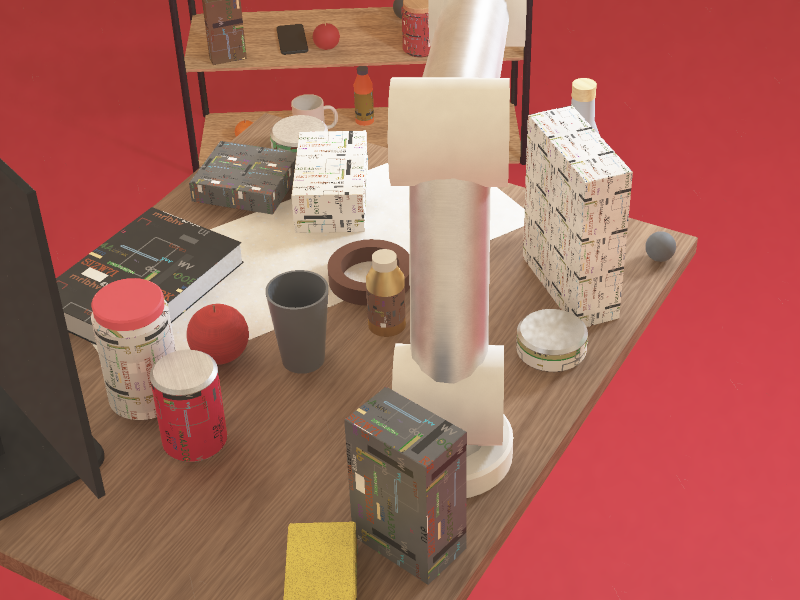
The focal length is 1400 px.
Q1. Taking depth into account, what's the distance between the jar at pixel (131,342) and the can at pixel (552,340)?
A1. 1.6 feet

Q2. At what distance from the camera does the can at pixel (552,340) appear?
A2. 5.5 feet

Q3. what's the real distance the cup at pixel (300,323) to the point at (308,240)
A3. 0.9 feet

Q4. How far off is the cup at pixel (300,323) from whoever took this picture?
A4. 5.3 feet

